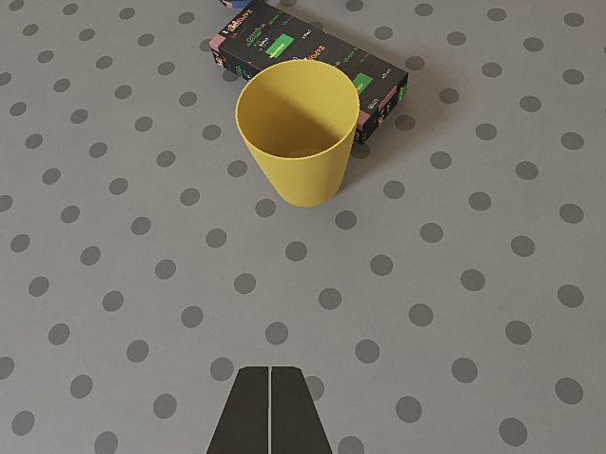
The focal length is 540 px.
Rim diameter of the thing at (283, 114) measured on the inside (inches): 3
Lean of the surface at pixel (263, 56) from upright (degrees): 90
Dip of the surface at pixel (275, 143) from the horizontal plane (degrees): 80
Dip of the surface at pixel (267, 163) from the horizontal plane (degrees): 82
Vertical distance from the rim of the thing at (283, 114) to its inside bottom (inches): 4
